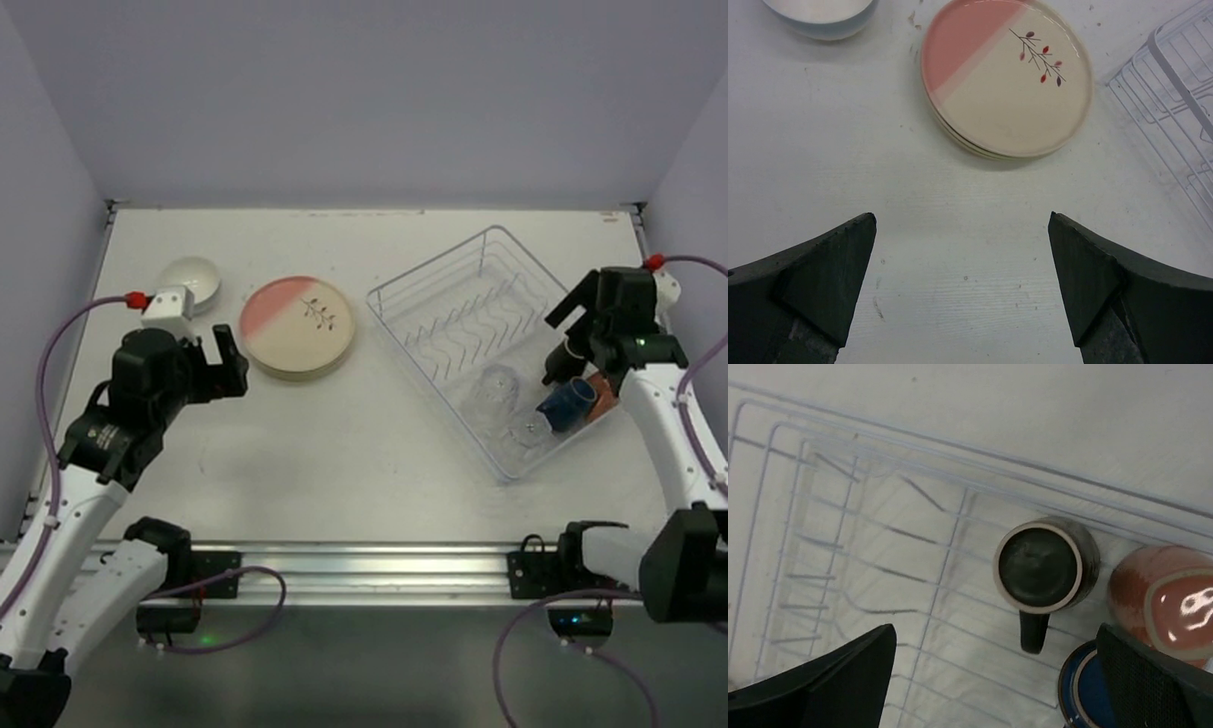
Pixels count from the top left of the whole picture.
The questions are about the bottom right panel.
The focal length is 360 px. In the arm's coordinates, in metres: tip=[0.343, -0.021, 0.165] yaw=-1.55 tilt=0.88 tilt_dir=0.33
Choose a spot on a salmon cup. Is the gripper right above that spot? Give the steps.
Salmon cup: at (1177, 603)
Going straight down, the gripper lands at: (1025, 611)
Offset right in the image ≈ 0.074 m
Offset up in the image ≈ 0.008 m
Image right, in the arm's axes = (cos(yaw), sin(yaw)) = (cos(-1.55), sin(-1.55)) = (0.021, -1.000)
Image up, in the arm's axes = (-sin(yaw), cos(yaw)) = (1.000, 0.021)
Move = offset right * image right + offset up * image up = 0.074 * (0.021, -1.000) + 0.008 * (1.000, 0.021) = (0.010, -0.074) m
Target = tip + move = (0.343, -0.021) + (0.010, -0.074) = (0.353, -0.095) m
Length of the move = sqrt(0.010^2 + (-0.074)^2) = 0.075 m
Lined up (within 0.02 m)? 0.075 >= 0.02, so no
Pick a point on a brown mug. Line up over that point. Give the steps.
Brown mug: at (1044, 566)
Going straight down, the gripper lands at: (1025, 611)
Offset right in the image ≈ 0.011 m
Offset up in the image ≈ 0.025 m
Image right, in the arm's axes = (cos(yaw), sin(yaw)) = (cos(-1.55), sin(-1.55)) = (0.021, -1.000)
Image up, in the arm's axes = (-sin(yaw), cos(yaw)) = (1.000, 0.021)
Move = offset right * image right + offset up * image up = 0.011 * (0.021, -1.000) + 0.025 * (1.000, 0.021) = (0.025, -0.010) m
Target = tip + move = (0.343, -0.021) + (0.025, -0.010) = (0.368, -0.031) m
Length of the move = sqrt(0.025^2 + (-0.010)^2) = 0.027 m
Lined up already (within 0.02 m)? 0.027 >= 0.02, so no
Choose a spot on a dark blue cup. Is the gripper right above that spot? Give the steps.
Dark blue cup: at (1091, 710)
Going straight down, the gripper lands at: (1025, 611)
Offset right in the image ≈ 0.035 m
Offset up in the image ≈ -0.051 m
Image right, in the arm's axes = (cos(yaw), sin(yaw)) = (cos(-1.55), sin(-1.55)) = (0.021, -1.000)
Image up, in the arm's axes = (-sin(yaw), cos(yaw)) = (1.000, 0.021)
Move = offset right * image right + offset up * image up = 0.035 * (0.021, -1.000) + (-0.051) * (1.000, 0.021) = (-0.050, -0.036) m
Target = tip + move = (0.343, -0.021) + (-0.050, -0.036) = (0.293, -0.057) m
Length of the move = sqrt((-0.050)^2 + (-0.036)^2) = 0.062 m
Lined up (within 0.02 m)? 0.062 >= 0.02, so no
